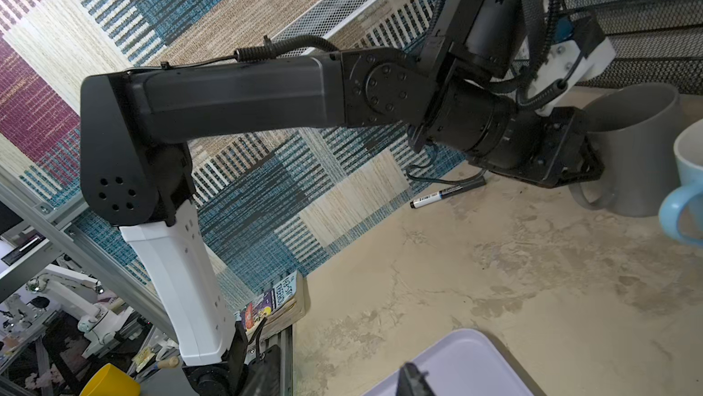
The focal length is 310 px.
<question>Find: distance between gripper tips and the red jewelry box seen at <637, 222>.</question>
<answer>I don't see the red jewelry box anywhere in the frame.</answer>
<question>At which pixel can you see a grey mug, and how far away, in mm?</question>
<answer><641, 148>, 299 mm</answer>
